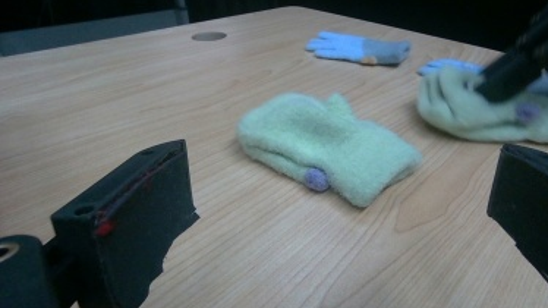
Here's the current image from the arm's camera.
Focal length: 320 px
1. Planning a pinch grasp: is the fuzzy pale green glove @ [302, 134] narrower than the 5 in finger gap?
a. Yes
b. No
a. Yes
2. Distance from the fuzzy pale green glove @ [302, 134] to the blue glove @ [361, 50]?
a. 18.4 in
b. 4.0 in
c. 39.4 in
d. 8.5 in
d. 8.5 in
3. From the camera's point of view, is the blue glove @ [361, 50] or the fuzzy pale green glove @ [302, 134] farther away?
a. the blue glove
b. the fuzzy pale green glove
a. the blue glove
